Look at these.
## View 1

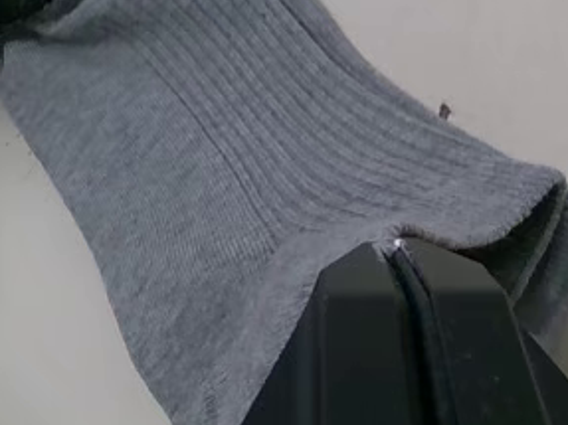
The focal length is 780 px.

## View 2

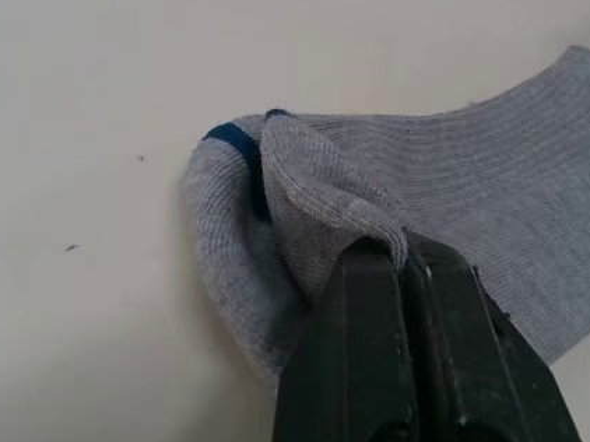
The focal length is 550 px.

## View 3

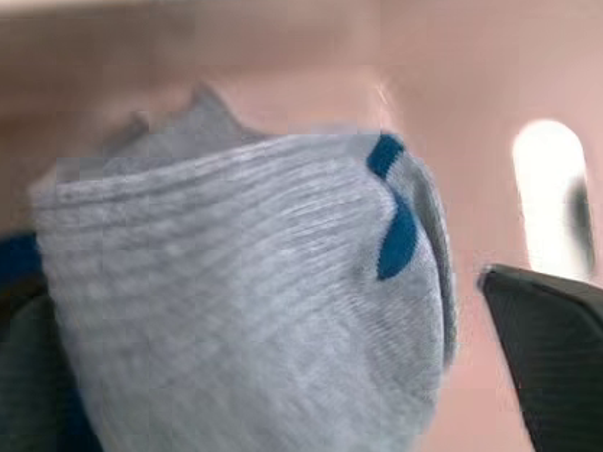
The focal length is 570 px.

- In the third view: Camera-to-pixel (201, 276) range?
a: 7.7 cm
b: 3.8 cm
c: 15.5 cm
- a
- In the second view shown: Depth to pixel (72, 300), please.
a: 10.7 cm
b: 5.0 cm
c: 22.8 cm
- a
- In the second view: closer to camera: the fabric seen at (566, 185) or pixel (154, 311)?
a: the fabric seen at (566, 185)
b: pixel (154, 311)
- b
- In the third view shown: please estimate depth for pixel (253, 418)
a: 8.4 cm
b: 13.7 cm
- a
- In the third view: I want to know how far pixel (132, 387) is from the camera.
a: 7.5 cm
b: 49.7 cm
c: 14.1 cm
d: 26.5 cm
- a
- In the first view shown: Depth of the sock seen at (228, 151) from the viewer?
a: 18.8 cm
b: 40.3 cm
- a
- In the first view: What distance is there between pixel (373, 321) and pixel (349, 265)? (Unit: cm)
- 1.5 cm
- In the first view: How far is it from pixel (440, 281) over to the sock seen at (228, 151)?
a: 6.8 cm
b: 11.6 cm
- b
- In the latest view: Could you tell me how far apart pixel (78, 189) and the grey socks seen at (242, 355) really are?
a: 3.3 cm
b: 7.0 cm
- a
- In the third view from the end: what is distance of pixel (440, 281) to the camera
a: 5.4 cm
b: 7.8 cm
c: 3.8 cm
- b
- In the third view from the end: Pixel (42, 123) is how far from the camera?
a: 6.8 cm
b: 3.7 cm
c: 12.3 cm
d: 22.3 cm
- d
